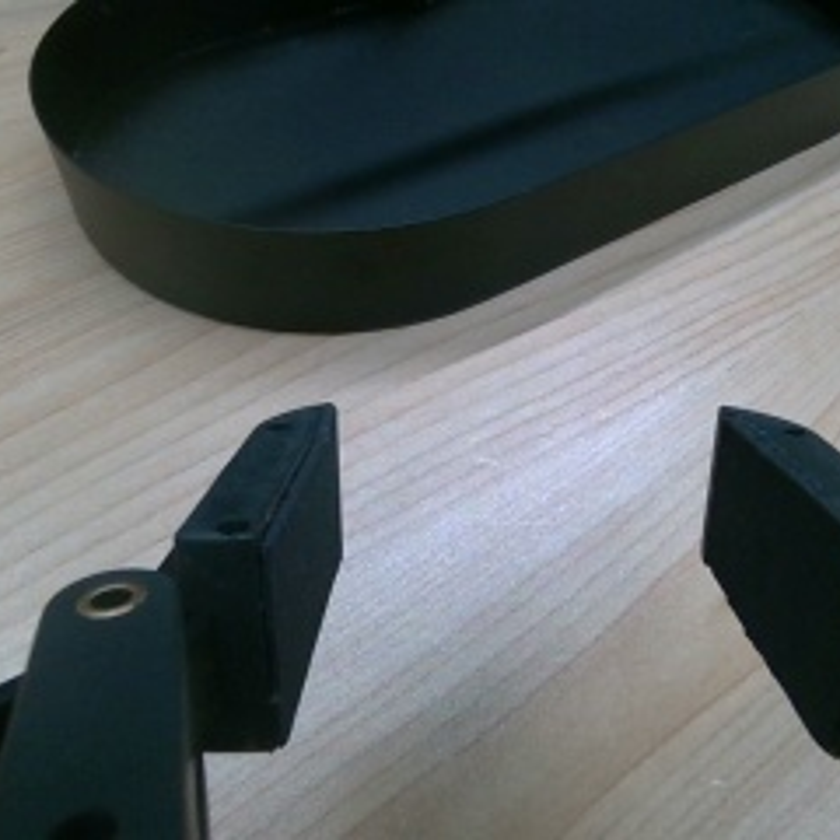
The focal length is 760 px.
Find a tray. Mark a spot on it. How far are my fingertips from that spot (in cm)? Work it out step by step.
Where the fingertips would meet: pixel (516, 470), depth ≈ 11.4 cm
Tray: pixel (341, 166), depth ≈ 22.0 cm
Forward = object depth − fingertip depth = 22.0 − 11.4 = 10.6 cm
Right of the fingertips ≈ -4.2 cm
Down from the fingertips ≈ -8.1 cm
Distance = √(forward² + right² + down²) = √(10.6² + (-4.2)² + (-8.1)²) = 14.0 cm
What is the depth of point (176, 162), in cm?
21.6
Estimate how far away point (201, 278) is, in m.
0.172
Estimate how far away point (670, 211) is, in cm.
21.8
